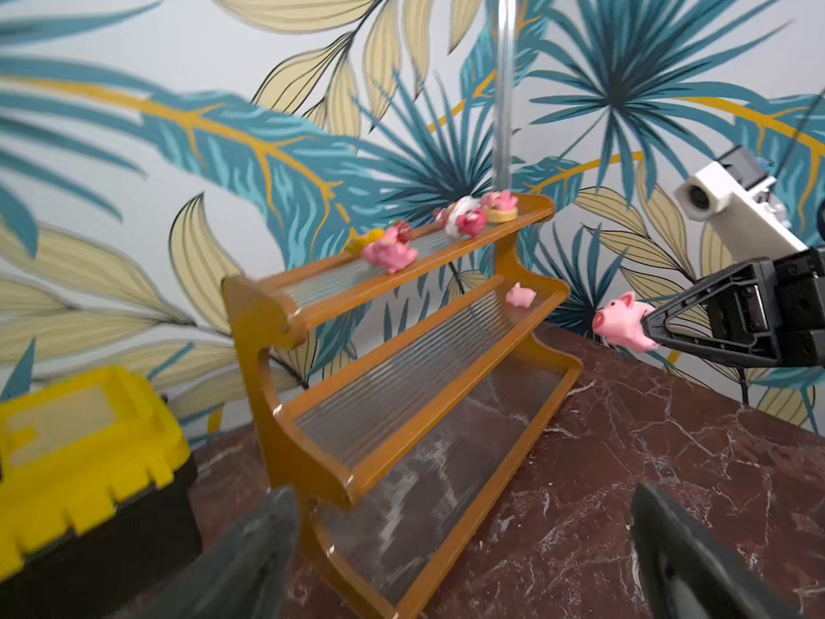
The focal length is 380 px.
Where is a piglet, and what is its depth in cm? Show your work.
Pixel: (616, 323)
Endpoints: (617, 345), (645, 303)
Size in pixels = sqrt((645 - 617)^2 + (345 - 303)^2) = 50 px
Real size: about 3.5 cm
Depth = focal length * real size / size in pixels = 380 * 3.5 / 50 = 26.6 cm
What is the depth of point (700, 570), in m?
0.07
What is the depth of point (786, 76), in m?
0.54
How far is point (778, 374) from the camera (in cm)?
65.6
